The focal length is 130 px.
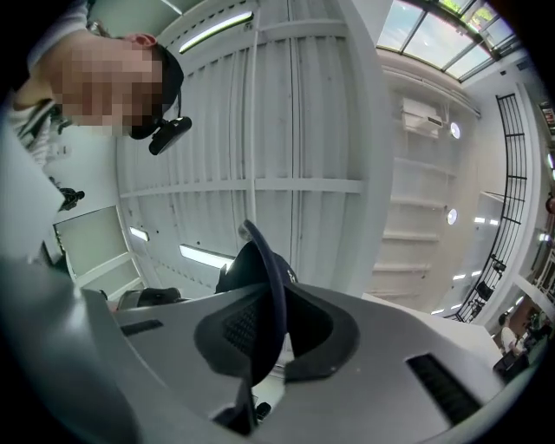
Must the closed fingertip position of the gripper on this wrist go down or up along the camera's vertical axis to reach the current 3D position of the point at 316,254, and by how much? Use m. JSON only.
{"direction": "down", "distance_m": 0.391}

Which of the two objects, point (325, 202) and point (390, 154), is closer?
point (390, 154)

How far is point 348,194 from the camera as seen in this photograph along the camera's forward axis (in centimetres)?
125.4

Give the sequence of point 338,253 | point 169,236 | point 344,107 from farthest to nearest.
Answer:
1. point 169,236
2. point 338,253
3. point 344,107

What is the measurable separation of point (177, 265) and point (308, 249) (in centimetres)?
268.7

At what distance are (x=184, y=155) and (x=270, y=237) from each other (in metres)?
1.674

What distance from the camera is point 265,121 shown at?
4.064ft

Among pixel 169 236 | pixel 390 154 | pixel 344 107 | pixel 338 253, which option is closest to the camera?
pixel 390 154

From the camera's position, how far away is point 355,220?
1179mm

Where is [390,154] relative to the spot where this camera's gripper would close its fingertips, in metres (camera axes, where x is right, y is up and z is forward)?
(0.936, 0.579, 0.720)

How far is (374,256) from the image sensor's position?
3.573 ft

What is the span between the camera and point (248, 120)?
123.9cm

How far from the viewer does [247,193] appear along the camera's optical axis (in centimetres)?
147.0

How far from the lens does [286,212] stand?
4.830 feet

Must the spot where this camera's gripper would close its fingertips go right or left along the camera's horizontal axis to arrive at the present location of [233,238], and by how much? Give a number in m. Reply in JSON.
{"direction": "left", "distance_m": 0.602}

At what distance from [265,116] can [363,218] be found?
57.01 inches

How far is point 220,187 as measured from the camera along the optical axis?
147.9 cm

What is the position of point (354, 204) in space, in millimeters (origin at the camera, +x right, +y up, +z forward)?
(748, 137, 1189)

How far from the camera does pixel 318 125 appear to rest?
3.732 feet

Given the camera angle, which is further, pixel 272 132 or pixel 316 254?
pixel 316 254

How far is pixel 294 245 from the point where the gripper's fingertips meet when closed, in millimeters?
1489

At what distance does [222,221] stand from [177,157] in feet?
3.991

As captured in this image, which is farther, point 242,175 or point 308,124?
point 242,175

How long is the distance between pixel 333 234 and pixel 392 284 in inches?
226.07

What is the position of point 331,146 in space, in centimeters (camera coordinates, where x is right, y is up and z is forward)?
(53.1, 72.2, 116.6)

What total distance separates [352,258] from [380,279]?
511.8 cm

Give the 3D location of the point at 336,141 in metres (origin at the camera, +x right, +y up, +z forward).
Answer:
(0.574, 0.764, 1.143)
